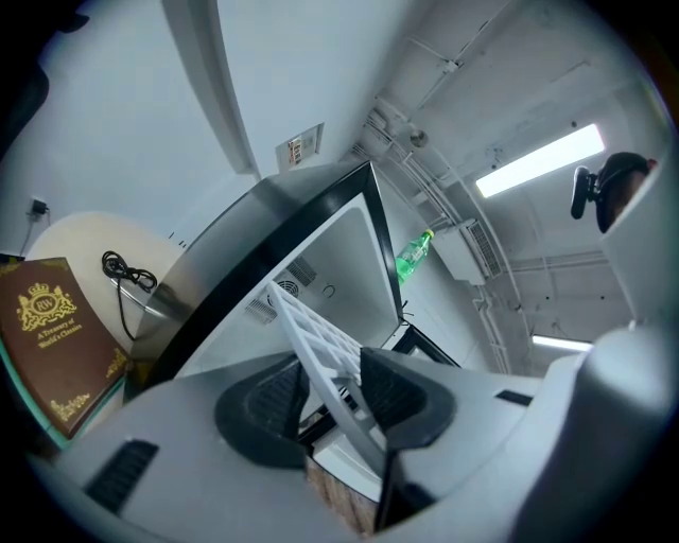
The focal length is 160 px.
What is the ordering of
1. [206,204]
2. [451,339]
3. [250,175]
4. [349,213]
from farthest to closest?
[451,339] → [250,175] → [206,204] → [349,213]

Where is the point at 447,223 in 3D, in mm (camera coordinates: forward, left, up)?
(1989, -1537, 667)

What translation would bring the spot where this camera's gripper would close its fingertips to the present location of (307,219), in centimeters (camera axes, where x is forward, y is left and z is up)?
(0.9, 3.3, 9.3)

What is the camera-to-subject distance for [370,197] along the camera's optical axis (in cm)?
14.8

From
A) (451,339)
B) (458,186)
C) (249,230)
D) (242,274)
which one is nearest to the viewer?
(242,274)

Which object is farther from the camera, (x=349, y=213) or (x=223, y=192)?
(x=223, y=192)

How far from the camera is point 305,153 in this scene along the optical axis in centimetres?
142.0

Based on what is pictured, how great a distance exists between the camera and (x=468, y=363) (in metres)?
2.53

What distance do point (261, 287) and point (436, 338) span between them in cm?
301.4

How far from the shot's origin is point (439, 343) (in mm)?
2348

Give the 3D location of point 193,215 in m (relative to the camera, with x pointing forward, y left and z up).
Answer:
(1.052, 1.246, 0.464)

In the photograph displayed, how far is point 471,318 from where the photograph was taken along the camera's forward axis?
2.53m

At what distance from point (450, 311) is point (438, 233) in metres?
1.38

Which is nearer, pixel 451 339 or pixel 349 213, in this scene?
pixel 349 213

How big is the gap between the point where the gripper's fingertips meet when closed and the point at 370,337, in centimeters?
33.5

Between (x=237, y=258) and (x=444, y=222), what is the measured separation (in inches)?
101.00

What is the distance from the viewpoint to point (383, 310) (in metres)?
0.38

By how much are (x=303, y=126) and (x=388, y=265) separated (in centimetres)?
147.4

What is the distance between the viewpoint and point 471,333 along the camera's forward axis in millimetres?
2537

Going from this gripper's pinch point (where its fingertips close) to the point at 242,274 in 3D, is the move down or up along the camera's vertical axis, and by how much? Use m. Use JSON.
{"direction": "up", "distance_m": 0.050}

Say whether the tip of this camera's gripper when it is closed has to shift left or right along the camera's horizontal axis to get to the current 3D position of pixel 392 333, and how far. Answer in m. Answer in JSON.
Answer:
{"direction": "right", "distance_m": 0.131}

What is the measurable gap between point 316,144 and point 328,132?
180 mm

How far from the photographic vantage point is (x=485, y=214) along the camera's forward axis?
4.494ft

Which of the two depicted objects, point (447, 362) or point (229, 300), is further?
point (447, 362)

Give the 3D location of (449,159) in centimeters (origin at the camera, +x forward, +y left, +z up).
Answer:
(140.2, -125.5, 126.3)

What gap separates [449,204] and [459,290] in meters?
1.58

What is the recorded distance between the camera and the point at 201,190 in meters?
0.94
